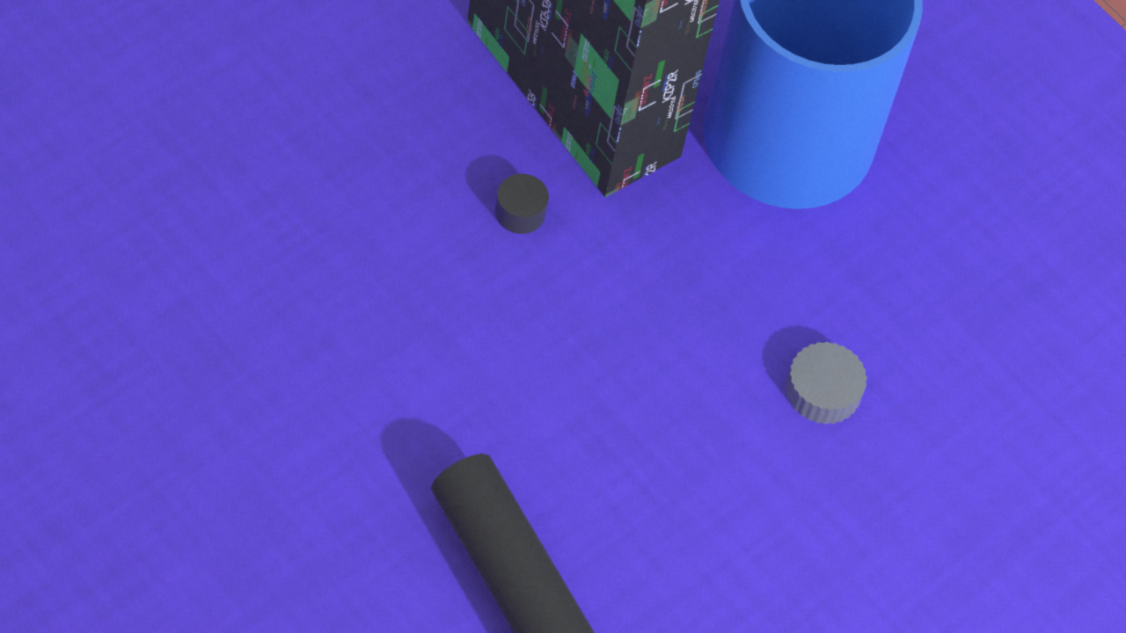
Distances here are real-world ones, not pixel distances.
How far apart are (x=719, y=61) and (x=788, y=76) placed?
5.7 centimetres

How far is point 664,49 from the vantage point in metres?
1.12

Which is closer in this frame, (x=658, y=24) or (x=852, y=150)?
(x=658, y=24)

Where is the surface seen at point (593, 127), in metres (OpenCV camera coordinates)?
(0.012, -0.072, 1.171)

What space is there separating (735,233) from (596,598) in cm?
16.8

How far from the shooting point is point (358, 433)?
3.710ft

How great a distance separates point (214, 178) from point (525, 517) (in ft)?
0.63

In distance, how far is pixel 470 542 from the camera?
43.03 inches

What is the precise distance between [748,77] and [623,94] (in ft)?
0.16

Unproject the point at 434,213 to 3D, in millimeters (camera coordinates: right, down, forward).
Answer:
(-50, -40, 1182)

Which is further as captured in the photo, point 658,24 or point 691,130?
point 691,130

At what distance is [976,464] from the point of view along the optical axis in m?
1.15

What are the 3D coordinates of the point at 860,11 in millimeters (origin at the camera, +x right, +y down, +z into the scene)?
(115, -118, 1186)

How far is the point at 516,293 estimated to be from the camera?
1.17 metres

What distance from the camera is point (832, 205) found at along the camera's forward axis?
120.2 cm

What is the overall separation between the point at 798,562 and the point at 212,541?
0.700 ft

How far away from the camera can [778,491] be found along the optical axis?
1136mm

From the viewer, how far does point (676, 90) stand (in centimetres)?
115.4

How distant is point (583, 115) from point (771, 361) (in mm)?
118

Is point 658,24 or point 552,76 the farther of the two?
point 552,76

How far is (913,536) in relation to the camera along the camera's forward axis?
44.58 inches
